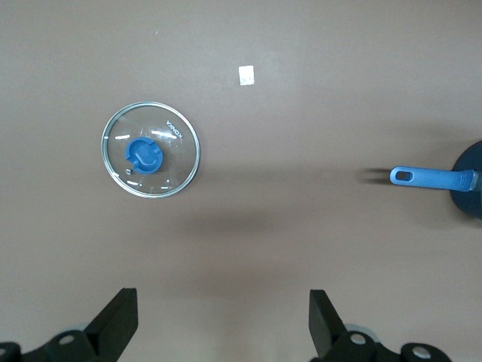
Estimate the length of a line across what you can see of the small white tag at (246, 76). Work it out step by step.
True size ≈ 3.3 cm
Edge pixels: (246, 65), (246, 85)
Size in the image = 85 - 65 = 20 px
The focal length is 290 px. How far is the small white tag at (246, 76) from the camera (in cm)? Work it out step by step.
Depth = focal length * true size / size in the image = 290 * 3.3 / 20 = 47.9 cm
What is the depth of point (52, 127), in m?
0.518
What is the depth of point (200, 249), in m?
0.588
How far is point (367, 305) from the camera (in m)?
0.633
